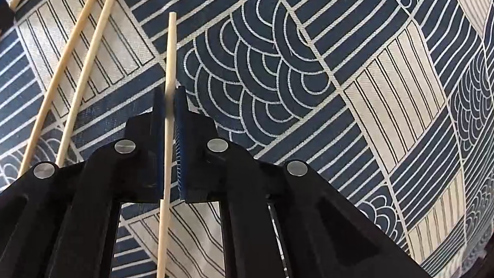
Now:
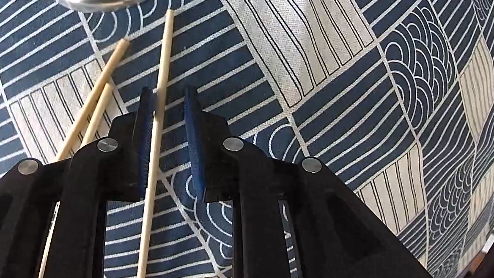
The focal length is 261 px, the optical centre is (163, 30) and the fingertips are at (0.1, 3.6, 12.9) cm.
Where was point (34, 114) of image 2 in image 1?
[42, 27]
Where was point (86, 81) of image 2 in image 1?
out of view
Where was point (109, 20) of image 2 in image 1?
out of view
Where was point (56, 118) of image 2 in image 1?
[61, 25]
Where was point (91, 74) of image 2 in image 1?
out of view
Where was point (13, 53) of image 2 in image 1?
out of view
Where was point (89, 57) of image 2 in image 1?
out of view
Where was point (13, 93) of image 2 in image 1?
[22, 14]
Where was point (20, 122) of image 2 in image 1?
[28, 38]
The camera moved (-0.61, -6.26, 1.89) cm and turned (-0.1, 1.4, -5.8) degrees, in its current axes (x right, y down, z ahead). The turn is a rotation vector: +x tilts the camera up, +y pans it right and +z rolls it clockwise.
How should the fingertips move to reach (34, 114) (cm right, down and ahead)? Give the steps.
Match in image 1: (42, 27)
Lens distortion: too large to triangulate
Depth ≈ 13.9 cm
Right of the camera ≈ -7.9 cm
Down from the camera ≈ 5.1 cm
Offset = (right, down, depth) - fingertips = (-7.9, 5.1, 13.9) - (0.1, 3.6, 12.9) = (-8.0, 1.5, 1.0) cm
Is that point where the fingertips would close? no
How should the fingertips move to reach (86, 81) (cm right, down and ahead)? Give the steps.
Match in image 1: out of view, so can't triangulate
Depth ≈ 13.9 cm
Right of the camera ≈ -4.3 cm
Down from the camera ≈ 2.8 cm
Offset = (right, down, depth) - fingertips = (-4.3, 2.8, 13.9) - (0.1, 3.6, 12.9) = (-4.4, -0.8, 1.0) cm
Is that point where the fingertips would close? maybe
